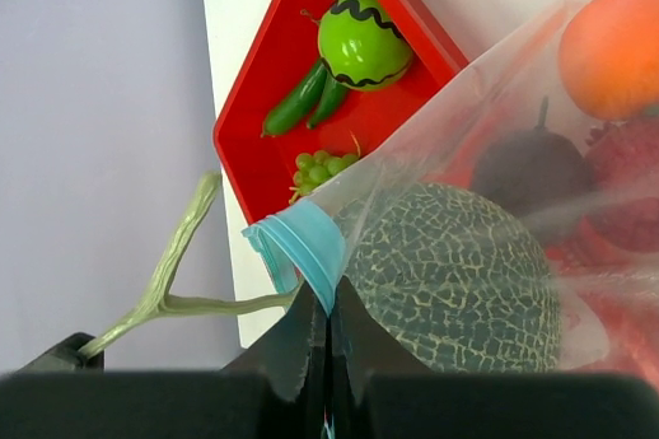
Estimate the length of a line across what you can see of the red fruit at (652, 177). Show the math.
Real size ≈ 7.9 cm
Endpoints: (652, 117), (652, 251)
Apparent size = 251 - 117 = 134 px
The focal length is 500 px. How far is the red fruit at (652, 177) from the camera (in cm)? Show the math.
Distance from the camera = focal length × real size / apparent size = 500 × 7.9 / 134 = 29.5 cm
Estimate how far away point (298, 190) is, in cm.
54.2
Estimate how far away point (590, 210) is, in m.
0.298
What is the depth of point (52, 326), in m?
0.644
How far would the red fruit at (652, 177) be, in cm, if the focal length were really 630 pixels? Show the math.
Distance from the camera = focal length × real size / apparent size = 630 × 7.9 / 134 = 37.1 cm
